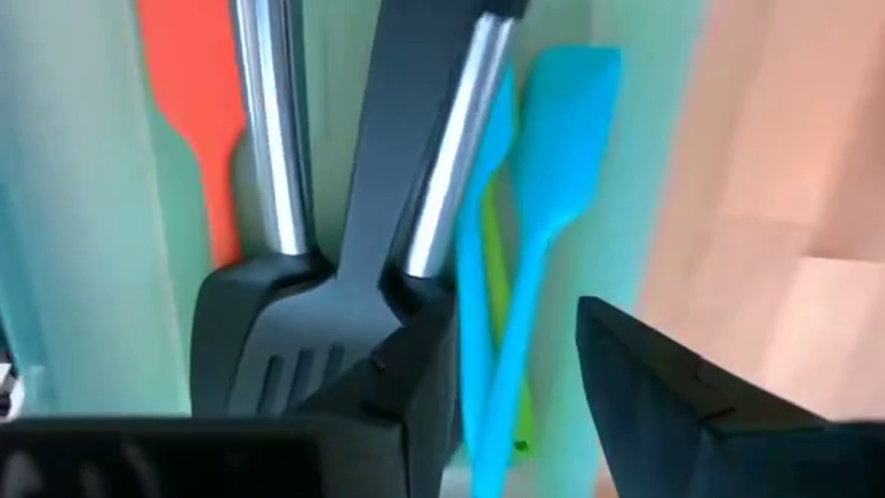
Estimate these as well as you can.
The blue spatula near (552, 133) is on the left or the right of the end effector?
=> From what I can see, right.
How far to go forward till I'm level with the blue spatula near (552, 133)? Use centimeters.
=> Still 7.1cm.
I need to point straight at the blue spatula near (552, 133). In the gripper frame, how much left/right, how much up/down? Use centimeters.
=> Go 1.5cm to the right and 3.0cm up.
